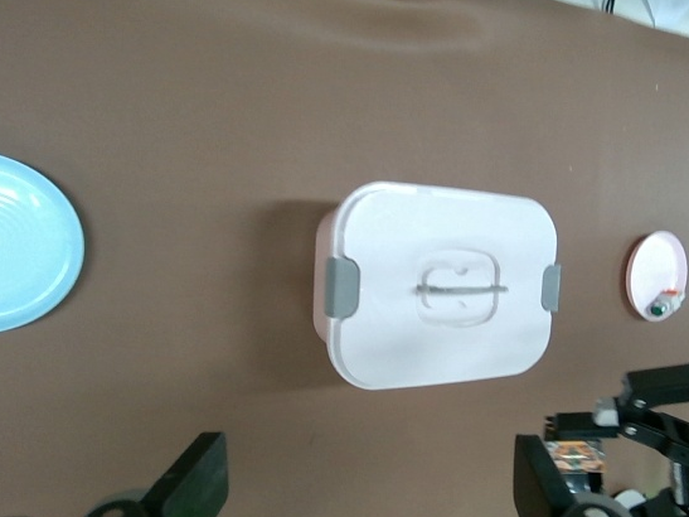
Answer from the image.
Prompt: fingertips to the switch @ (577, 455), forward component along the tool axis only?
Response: about 13.2 centimeters

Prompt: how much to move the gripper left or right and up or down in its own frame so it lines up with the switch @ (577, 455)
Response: right by 12.0 centimeters, down by 6.1 centimeters

